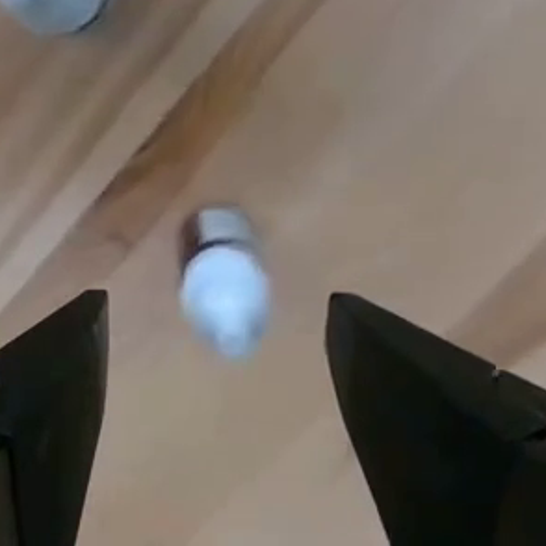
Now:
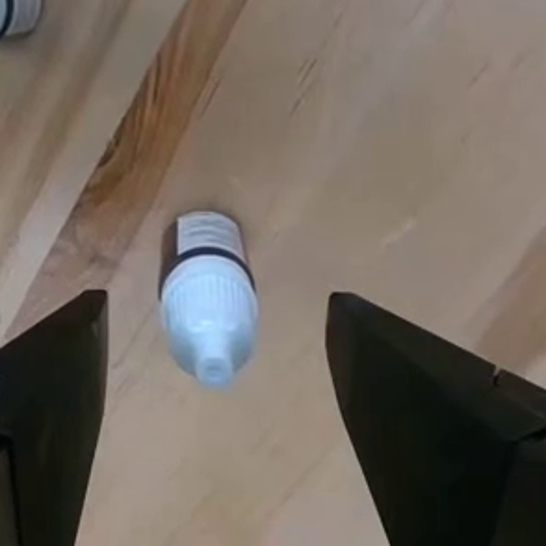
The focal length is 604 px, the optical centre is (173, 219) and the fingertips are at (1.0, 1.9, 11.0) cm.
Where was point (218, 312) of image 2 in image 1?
[236, 296]
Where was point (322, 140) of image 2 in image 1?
[342, 159]
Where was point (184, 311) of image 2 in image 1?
[204, 292]
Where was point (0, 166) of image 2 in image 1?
[48, 138]
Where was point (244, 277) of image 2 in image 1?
[260, 267]
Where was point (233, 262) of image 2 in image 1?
[251, 253]
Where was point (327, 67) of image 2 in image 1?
[364, 91]
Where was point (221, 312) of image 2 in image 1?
[239, 295]
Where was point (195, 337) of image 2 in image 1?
[214, 315]
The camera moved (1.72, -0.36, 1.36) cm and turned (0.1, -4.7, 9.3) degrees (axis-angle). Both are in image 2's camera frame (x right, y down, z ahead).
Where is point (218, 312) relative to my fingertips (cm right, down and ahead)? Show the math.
Same point in image 1: (236, 296)
Lens distortion: small
Corrected for the turn = (236, 296) rotated by (-0.1, 4.7, -9.3) degrees = (298, 283)
Parallax in x = 298 − 218 = 80 px
Pixels from centre = 298 − 173 = 125 px
Depth = (focal length × move right − pixels from centre × move ahead) / parallax = (604 × 1.72 − 125 × 1.36) / 80 = (1038.88 − 170) / 80 = 868.88 / 80 = 10.9 cm
Right of the camera = (x − centre x) × depth / focal length = (218 − 173) × 10.9 / 604 = 0.8 cm
Down from the camera = (y − centre y) × depth / focal length = (312 − 219) × 10.9 / 604 = 1.7 cm
Offset = (right, down, depth) − fingertips = (0.8, 1.7, 10.9) − (1.0, 1.9, 11.0) = (-0.2, -0.2, -0.1) cm
Between the fingers? yes
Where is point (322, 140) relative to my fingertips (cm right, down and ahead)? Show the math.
Same point in image 1: (342, 159)
Lens distortion: small
Corrected for the turn = (342, 159) rotated by (-0.1, 4.7, -9.3) degrees = (384, 127)
Parallax in x = 384 − 322 = 62 px
Pixels from centre = 384 − 173 = 211 px
Depth = (focal length × move right − pixels from centre × move ahead) / parallax = (604 × 1.72 − 211 × 1.36) / 62 = (1038.88 − 286.96) / 62 = 751.92 / 62 = 12.1 cm
Right of the camera = (x − centre x) × depth / focal length = (322 − 173) × 12.1 / 604 = 3.0 cm
Down from the camera = (y − centre y) × depth / focal length = (140 − 219) × 12.1 / 604 = -1.6 cm
Offset = (right, down, depth) − fingertips = (3.0, -1.6, 12.1) − (1.0, 1.9, 11.0) = (2.0, -3.5, 1.1) cm
Between the fingers? no
